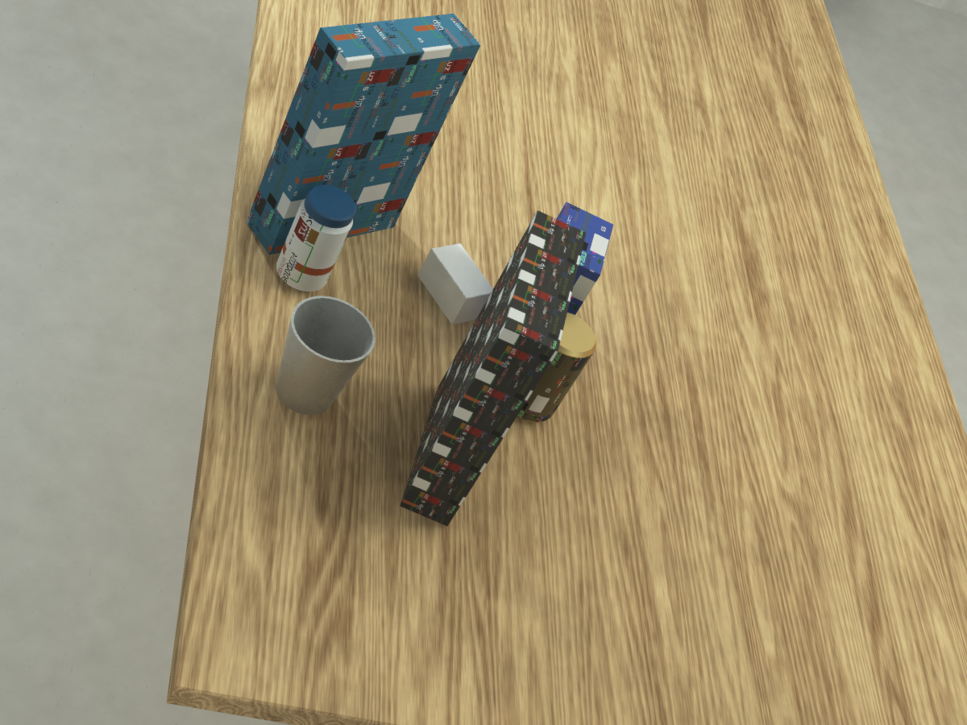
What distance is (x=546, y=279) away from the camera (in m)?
1.41

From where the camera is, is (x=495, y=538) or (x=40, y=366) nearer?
(x=495, y=538)

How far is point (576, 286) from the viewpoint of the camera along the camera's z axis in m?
1.66

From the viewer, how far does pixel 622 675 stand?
1492mm

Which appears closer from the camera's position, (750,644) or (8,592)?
(750,644)

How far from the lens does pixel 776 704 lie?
1.54 metres

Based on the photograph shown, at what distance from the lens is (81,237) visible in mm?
2570

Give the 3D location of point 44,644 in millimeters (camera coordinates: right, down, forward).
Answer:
(-602, 386, 2043)

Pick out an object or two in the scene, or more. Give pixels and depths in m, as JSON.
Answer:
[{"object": "jar", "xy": [316, 238], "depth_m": 1.613}]

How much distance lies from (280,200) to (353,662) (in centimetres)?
54.3

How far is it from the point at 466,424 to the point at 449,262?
0.35 m

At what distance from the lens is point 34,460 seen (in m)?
2.23

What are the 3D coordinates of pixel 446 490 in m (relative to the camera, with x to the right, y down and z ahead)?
(-0.037, 0.129, 1.496)

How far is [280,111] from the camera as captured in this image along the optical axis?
6.150ft

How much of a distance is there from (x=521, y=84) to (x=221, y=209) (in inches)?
32.79

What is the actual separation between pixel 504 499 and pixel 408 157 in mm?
414

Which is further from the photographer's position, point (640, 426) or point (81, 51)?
point (81, 51)

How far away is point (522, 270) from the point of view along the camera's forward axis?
1401 millimetres
